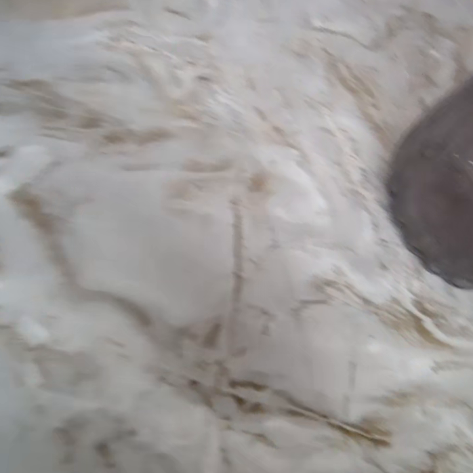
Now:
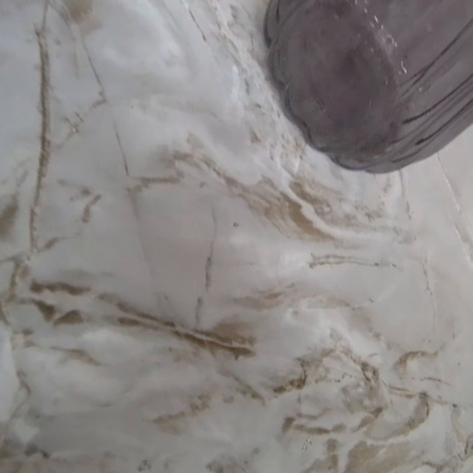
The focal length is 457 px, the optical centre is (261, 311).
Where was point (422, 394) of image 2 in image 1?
out of view
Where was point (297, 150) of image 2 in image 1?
[417, 274]
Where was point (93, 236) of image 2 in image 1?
[269, 346]
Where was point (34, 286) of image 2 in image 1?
[231, 383]
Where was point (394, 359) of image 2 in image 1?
out of view
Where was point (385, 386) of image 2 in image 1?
out of view
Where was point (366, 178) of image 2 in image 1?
out of view
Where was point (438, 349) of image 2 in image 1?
out of view
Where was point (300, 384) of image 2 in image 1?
out of view
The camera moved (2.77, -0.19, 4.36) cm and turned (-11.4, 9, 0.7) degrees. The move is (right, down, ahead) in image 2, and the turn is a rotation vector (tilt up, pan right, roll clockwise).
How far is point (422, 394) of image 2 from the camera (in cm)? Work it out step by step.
Same point in image 1: out of view, so can't triangulate
Depth ≈ 21.5 cm
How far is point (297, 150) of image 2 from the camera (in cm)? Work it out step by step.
Same point in image 1: (417, 274)
Lens distortion: small, but non-square pixels can throw off triangulation
Depth ≈ 20.0 cm
